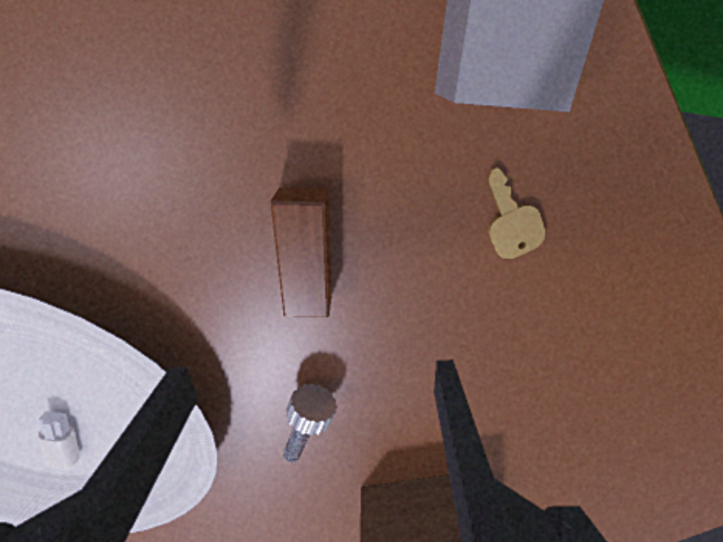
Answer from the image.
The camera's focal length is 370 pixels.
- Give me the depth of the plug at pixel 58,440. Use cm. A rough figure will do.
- I'd say 24 cm.
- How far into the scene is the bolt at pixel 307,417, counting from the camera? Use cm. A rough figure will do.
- Approximately 21 cm.
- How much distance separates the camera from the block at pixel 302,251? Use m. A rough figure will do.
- That's 0.17 m.
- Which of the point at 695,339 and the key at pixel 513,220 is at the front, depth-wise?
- Pretty sure it's the key at pixel 513,220.
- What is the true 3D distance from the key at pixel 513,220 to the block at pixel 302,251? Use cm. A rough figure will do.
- Looks like 10 cm.
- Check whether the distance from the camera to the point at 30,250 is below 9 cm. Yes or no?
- no
